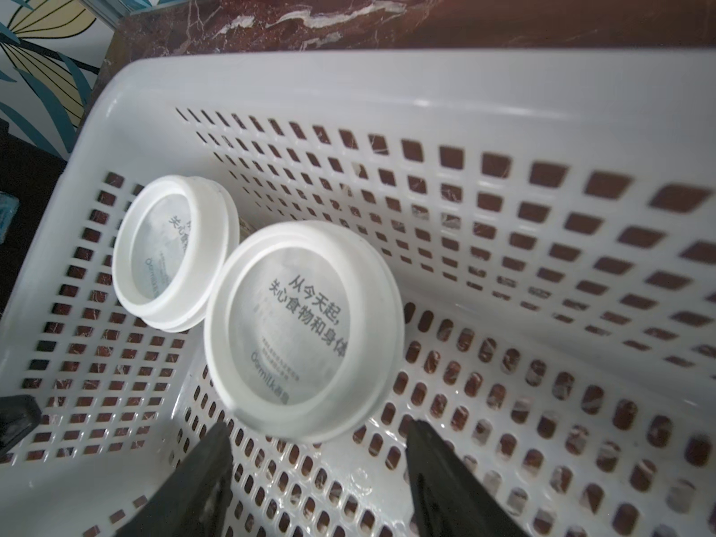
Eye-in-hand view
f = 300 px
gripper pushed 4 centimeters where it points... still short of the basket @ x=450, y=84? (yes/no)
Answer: No
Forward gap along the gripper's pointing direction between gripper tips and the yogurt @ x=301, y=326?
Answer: 2.0 centimeters
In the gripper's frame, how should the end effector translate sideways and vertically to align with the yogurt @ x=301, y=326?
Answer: Left by 0.5 centimeters and up by 2.5 centimeters
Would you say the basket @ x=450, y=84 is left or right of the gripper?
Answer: Right
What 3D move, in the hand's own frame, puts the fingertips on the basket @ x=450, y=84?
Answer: Right by 3.0 centimeters, up by 9.1 centimeters and forward by 1.5 centimeters
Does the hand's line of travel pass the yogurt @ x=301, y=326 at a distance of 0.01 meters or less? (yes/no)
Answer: No
